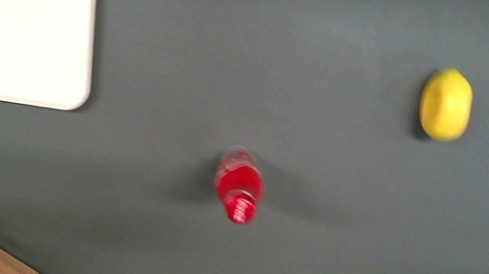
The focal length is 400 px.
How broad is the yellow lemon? Roughly 5.9 centimeters
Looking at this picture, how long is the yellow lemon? Roughly 8.9 centimeters
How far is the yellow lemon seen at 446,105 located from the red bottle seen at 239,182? Roughly 27.6 centimeters
